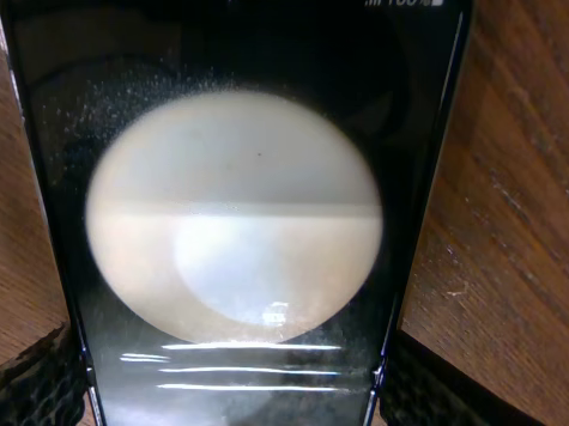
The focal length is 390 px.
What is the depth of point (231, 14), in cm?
6.2
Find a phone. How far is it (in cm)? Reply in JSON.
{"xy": [355, 55], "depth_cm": 6.6}
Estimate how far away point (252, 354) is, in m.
0.090
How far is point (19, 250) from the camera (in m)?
0.087
